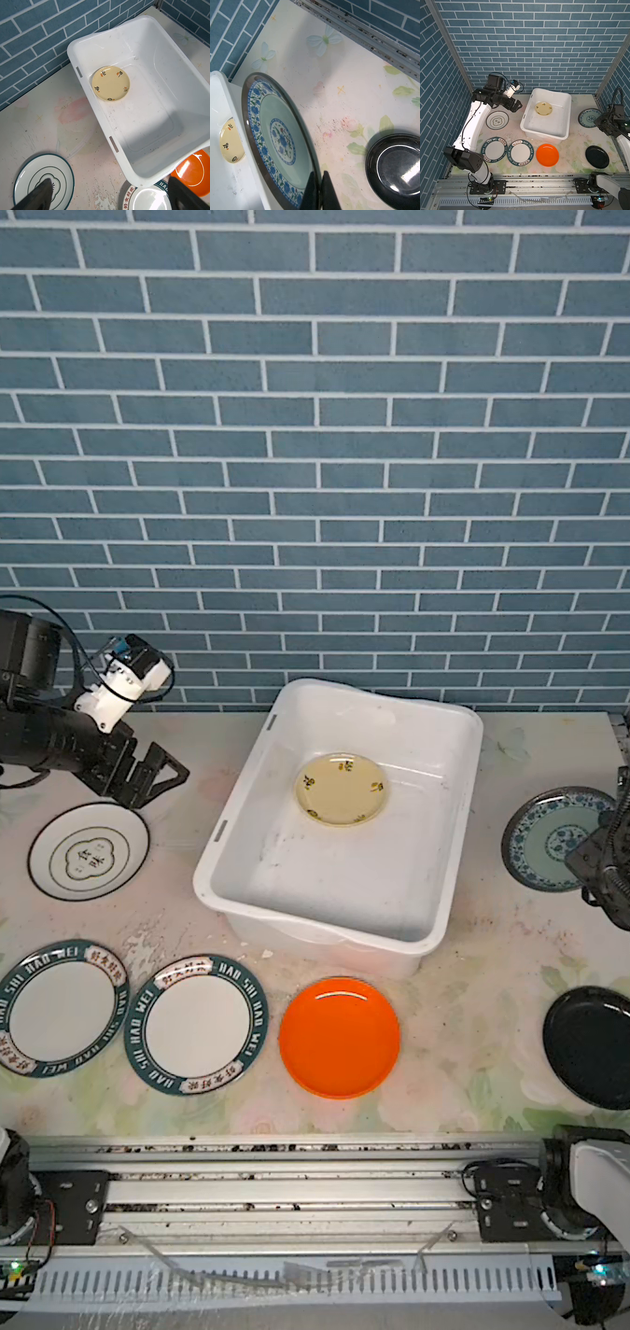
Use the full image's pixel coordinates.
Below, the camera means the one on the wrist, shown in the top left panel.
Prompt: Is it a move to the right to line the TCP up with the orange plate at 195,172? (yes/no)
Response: Yes.

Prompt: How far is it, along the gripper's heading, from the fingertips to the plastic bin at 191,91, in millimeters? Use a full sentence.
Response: The gripper's remaining advance to be level with the plastic bin at 191,91 is 294 millimeters.

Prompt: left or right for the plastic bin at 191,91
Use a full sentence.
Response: The lateral correction needed for the plastic bin at 191,91 is to the right.

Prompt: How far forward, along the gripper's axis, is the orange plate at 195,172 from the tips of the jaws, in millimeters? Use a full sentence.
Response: Looking down the gripper's axis, the fingertips are behind the orange plate at 195,172 by 208 millimeters.

